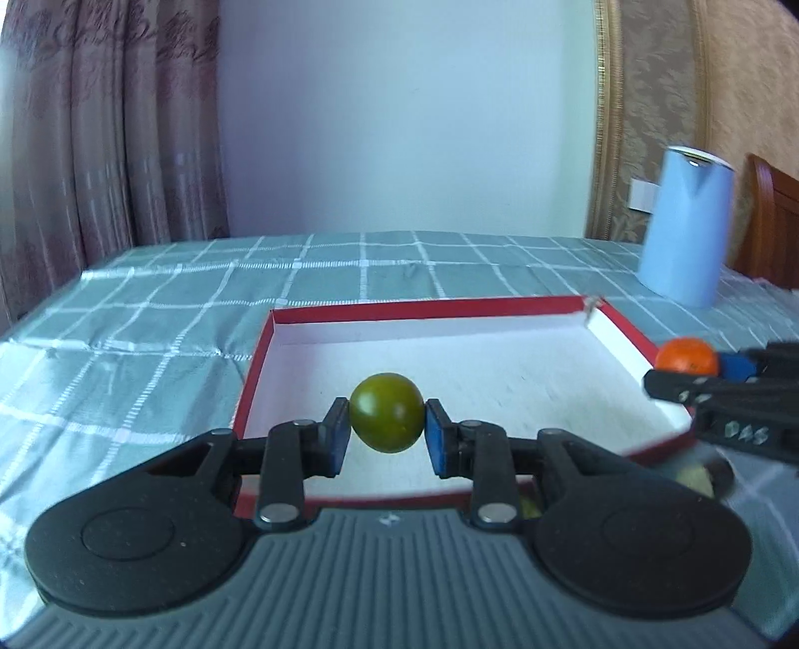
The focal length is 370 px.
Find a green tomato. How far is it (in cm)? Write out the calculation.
Pixel: (387, 406)
Edge pixels: (387, 373), (387, 452)
Size in pixels = 452 - 373 = 79 px
Actual size ≈ 3.1 cm
Distance from the camera = focal length × actual size / size in pixels = 370 × 3.1 / 79 = 14.5 cm
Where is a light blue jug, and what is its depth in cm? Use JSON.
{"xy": [683, 253], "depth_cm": 41.2}
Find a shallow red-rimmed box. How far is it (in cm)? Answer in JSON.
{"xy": [525, 366], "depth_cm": 29.7}
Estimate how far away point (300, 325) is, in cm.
31.6
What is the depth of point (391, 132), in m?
1.045
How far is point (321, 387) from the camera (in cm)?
27.0
